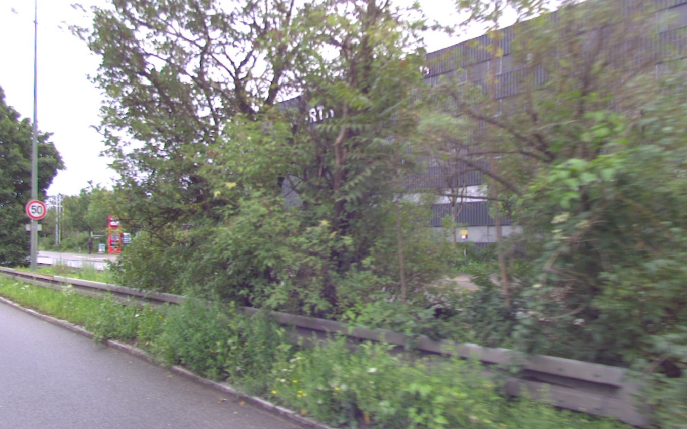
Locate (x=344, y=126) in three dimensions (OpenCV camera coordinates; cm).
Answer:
(2, -82, 490)

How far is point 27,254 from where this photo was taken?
20.4m

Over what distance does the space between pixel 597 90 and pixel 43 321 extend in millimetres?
9799

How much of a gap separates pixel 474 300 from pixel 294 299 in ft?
8.82

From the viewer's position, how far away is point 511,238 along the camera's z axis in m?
3.93

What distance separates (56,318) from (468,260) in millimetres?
7656

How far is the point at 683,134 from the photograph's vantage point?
2.77 meters

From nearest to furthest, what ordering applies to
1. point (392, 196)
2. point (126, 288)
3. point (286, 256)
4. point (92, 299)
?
1. point (286, 256)
2. point (392, 196)
3. point (126, 288)
4. point (92, 299)

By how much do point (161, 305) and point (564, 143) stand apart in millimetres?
5965

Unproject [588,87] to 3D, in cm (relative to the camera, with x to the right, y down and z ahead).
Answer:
(171, -86, 350)

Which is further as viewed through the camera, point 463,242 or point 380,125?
point 463,242

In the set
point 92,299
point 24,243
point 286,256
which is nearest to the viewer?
point 286,256

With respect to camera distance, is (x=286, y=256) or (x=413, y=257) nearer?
(x=286, y=256)

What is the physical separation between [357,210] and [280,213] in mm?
953

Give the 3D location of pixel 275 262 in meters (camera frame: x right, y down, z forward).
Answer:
(-0.66, 0.46, 4.97)

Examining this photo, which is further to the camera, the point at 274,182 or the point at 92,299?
the point at 92,299

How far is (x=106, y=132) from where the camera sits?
7666 millimetres

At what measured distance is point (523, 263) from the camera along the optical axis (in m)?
4.43

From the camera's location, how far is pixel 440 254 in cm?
569

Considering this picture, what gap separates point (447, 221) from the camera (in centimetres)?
595

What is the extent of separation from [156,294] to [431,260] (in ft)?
14.3

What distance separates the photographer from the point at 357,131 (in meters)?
5.57

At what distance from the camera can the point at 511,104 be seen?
405cm
